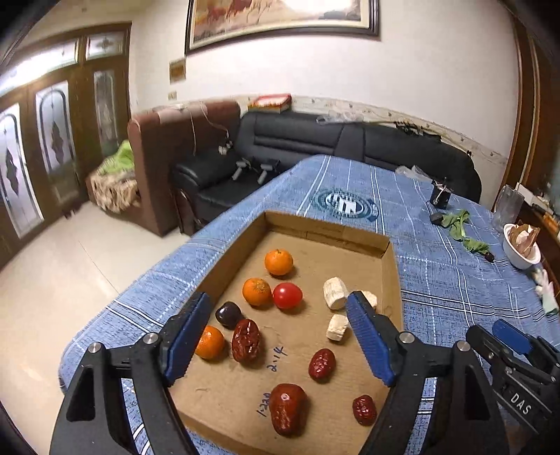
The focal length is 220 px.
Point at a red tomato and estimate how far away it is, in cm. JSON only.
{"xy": [286, 296], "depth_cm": 22.0}
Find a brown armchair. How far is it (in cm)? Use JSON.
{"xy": [160, 133], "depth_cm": 112.3}
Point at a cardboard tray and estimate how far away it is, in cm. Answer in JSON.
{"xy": [218, 398], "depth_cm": 14.6}
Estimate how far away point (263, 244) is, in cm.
32.5
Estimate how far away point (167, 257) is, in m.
0.29
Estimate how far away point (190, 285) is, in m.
0.25
